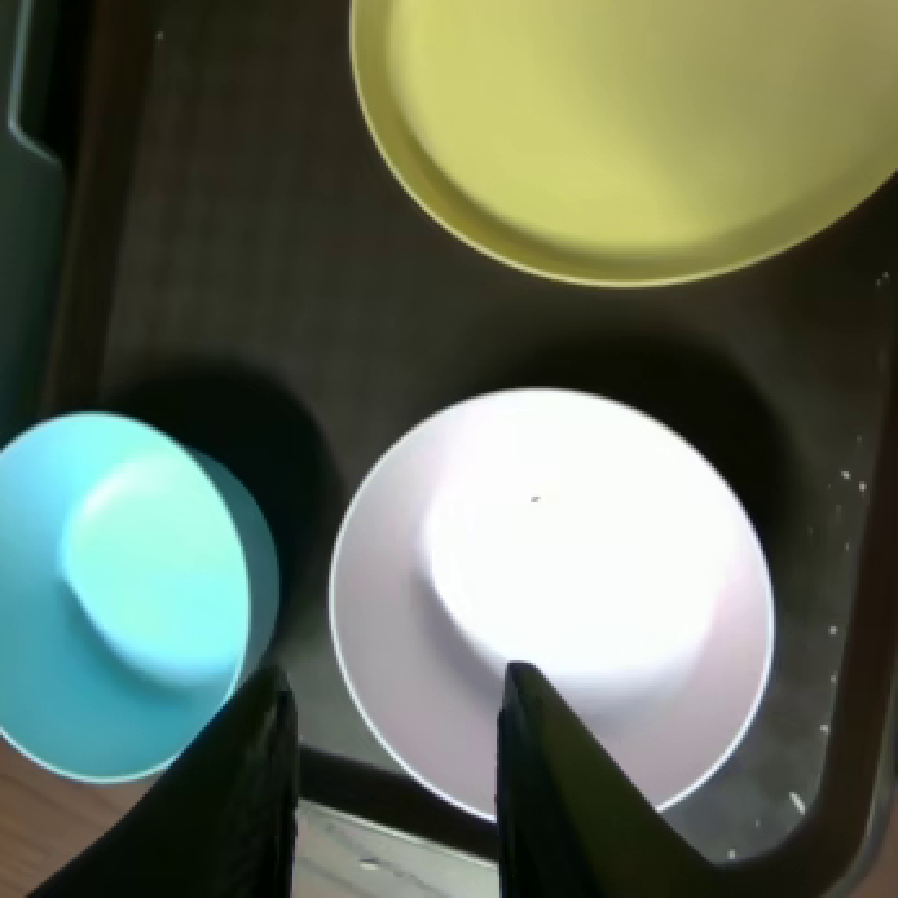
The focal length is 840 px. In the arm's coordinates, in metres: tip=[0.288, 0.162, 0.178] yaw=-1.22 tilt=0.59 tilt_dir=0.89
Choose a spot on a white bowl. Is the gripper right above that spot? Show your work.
White bowl: at (552, 547)
Spot straight below the gripper: (572, 575)
Error right in the image ≈ -0.005 m
Error up in the image ≈ 0.008 m
Image right, in the arm's axes = (cos(yaw), sin(yaw)) = (cos(-1.22), sin(-1.22)) = (0.344, -0.939)
Image up, in the arm's axes = (-sin(yaw), cos(yaw)) = (0.939, 0.344)
Move = error right × image right + error up × image up = -0.005 × (0.344, -0.939) + 0.008 × (0.939, 0.344) = (0.006, 0.007) m
New position = tip + move = (0.288, 0.162) + (0.006, 0.007) = (0.294, 0.169) m
Length of the move = √(0.006² + 0.007²) = 0.009 m
Lined up (within 0.02 m)? 0.009 < 0.02, so yes
